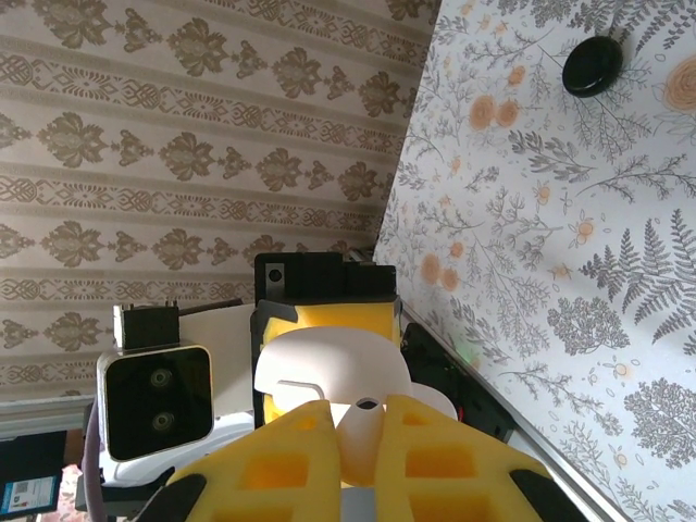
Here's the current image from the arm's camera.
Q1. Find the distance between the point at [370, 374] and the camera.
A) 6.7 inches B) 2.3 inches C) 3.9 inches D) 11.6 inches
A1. C) 3.9 inches

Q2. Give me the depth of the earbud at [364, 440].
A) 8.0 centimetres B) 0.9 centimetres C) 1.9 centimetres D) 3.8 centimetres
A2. A) 8.0 centimetres

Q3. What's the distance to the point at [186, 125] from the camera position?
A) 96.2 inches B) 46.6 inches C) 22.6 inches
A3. C) 22.6 inches

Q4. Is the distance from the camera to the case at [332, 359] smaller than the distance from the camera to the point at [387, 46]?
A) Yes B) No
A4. A) Yes

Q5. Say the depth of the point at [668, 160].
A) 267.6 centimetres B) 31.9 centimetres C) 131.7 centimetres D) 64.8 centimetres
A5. B) 31.9 centimetres

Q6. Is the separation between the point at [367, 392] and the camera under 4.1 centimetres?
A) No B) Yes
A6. A) No

